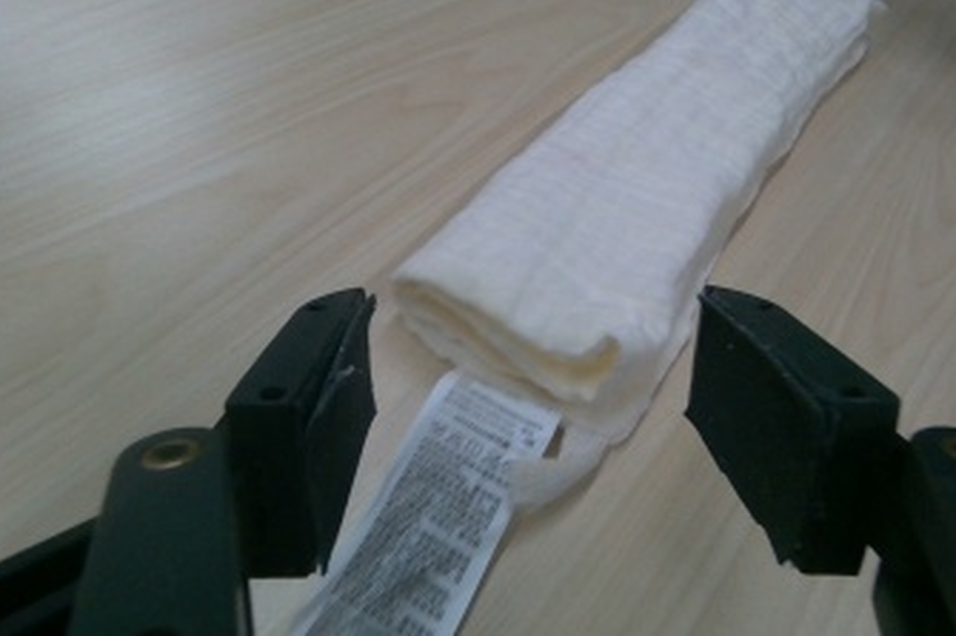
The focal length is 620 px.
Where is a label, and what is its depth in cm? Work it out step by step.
Pixel: (400, 586)
Opposite edges: (377, 495), (488, 560)
Apparent size = √((488 − 377)² + (560 − 495)²) = 129 px
Actual size ≈ 2.9 cm
Depth = focal length × actual size ÷ apparent size = 620 × 2.9 ÷ 129 = 13.9 cm
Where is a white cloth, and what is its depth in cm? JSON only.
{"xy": [546, 289], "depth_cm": 16.5}
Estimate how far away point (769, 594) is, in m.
0.144
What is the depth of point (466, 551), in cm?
14.1
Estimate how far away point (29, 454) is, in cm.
14.0
